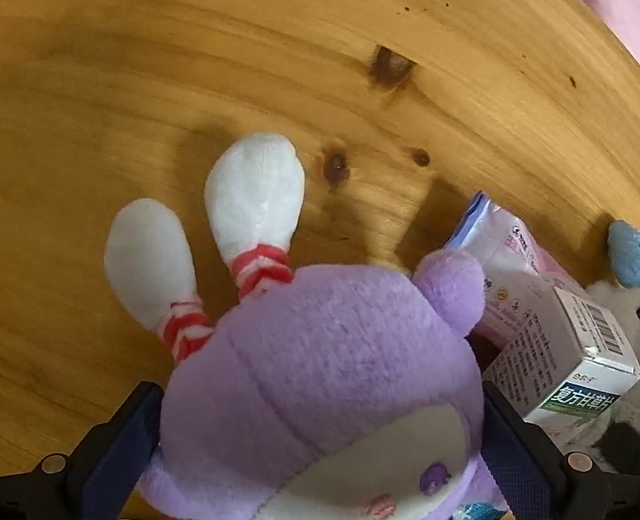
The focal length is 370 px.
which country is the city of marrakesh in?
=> marrakesh is in morocco.
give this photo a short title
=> soft toy between the gripper's jaws
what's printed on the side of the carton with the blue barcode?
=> the barcode is black, not blue
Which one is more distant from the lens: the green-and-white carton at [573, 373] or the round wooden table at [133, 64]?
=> I think the round wooden table.
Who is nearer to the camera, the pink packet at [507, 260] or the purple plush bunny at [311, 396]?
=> the purple plush bunny
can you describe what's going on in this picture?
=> a purple and white plush toy sits between two dark gripper fingers over a knotty wooden surface. to the right there's a small printed carton leaning by a pinkish packet, and part of something fluffy and white with a blue bit shows at the edge.
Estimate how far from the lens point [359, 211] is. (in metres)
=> I'd say 0.128 m.
